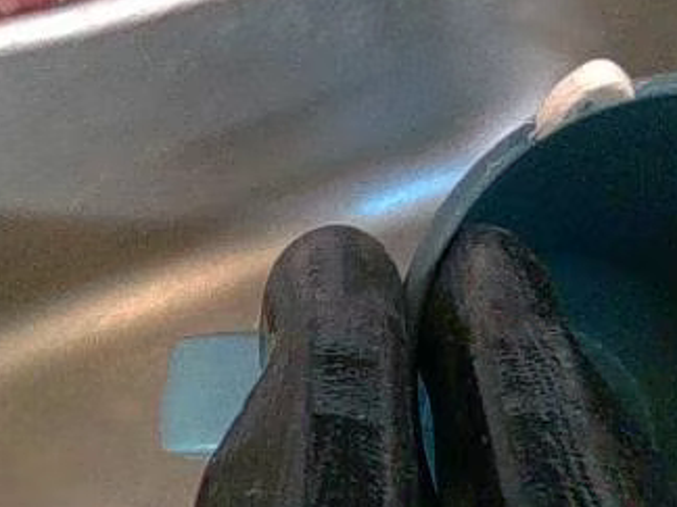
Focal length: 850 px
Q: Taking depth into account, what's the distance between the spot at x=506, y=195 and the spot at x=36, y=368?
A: 0.317 m.
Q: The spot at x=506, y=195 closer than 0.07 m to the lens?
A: No.
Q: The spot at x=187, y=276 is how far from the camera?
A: 0.369 m.
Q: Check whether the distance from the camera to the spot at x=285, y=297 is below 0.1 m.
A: Yes.
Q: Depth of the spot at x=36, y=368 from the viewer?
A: 0.365 m.
